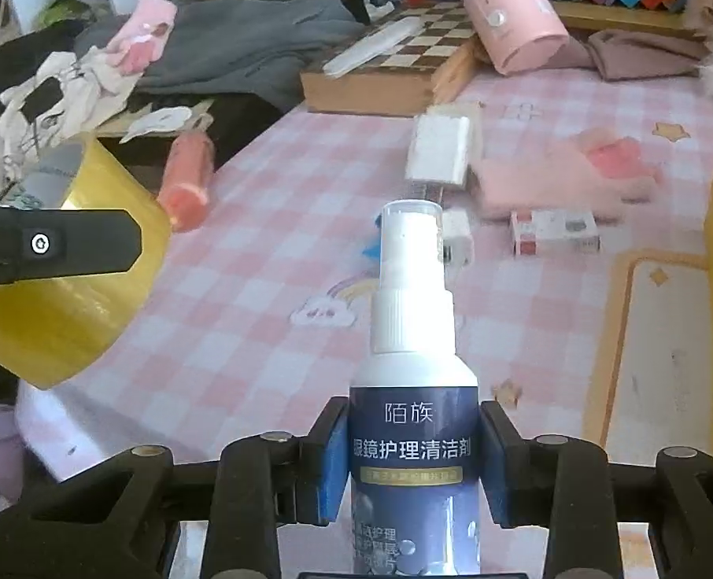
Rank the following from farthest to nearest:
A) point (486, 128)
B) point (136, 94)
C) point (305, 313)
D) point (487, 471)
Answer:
point (136, 94) → point (486, 128) → point (305, 313) → point (487, 471)

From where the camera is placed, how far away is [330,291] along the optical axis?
1.226 feet

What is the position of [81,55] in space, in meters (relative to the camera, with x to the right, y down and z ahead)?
(-0.433, -0.355, 0.792)

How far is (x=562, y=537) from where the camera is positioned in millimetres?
64

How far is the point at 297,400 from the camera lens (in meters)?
0.311

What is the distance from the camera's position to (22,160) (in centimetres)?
72.0

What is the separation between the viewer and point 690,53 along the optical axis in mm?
535

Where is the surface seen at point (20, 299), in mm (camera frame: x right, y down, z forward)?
(-96, 3, 149)

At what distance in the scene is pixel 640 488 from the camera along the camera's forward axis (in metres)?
0.081

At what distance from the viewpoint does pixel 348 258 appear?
1.298ft

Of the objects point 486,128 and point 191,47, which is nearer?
point 486,128

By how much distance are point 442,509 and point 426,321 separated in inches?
1.60

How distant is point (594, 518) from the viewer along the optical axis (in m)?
0.067

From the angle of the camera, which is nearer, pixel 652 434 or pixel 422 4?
pixel 652 434

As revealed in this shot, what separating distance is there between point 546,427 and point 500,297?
9.6 cm

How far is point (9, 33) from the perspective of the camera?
138.5 cm

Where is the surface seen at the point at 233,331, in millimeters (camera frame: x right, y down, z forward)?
(-77, 26, 361)

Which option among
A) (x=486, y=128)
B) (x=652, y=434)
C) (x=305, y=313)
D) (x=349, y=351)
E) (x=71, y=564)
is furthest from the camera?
(x=486, y=128)

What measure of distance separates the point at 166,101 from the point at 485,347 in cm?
51.9

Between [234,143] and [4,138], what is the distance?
1.360 ft

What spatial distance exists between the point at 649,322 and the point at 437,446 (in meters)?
0.240

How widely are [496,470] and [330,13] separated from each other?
2.191ft

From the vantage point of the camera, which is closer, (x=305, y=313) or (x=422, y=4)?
(x=305, y=313)
